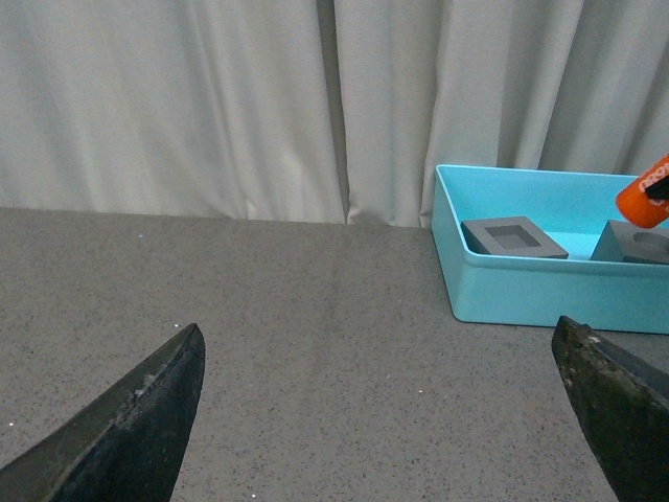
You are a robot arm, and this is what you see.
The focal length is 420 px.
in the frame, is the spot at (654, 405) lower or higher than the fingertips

lower

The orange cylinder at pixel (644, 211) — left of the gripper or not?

no

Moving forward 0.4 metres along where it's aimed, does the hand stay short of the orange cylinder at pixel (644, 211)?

no

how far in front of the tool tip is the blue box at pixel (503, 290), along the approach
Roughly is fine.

approx. 30 centimetres

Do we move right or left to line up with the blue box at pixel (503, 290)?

right

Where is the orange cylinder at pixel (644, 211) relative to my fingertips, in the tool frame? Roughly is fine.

29 centimetres right, 9 centimetres down, 29 centimetres forward

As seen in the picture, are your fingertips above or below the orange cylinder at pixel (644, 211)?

below

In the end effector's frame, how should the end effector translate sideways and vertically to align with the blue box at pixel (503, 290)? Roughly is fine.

18 centimetres right, 19 centimetres down

